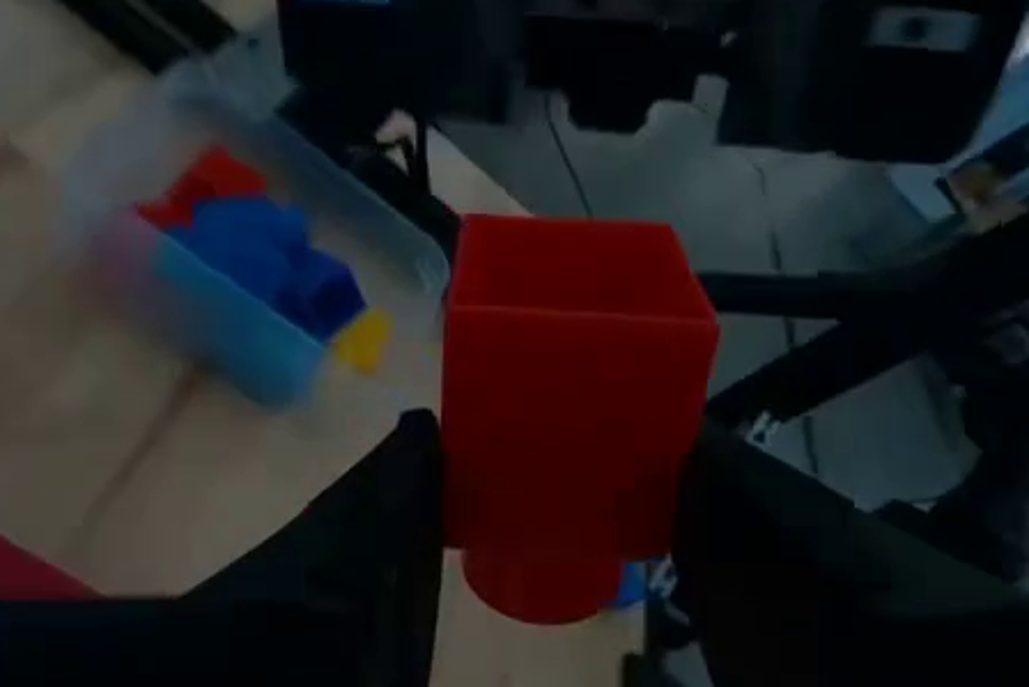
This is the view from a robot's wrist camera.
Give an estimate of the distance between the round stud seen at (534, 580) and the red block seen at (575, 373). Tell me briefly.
Estimated: 4cm.
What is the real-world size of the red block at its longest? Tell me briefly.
around 6cm
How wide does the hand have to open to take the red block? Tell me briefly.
About 3cm.
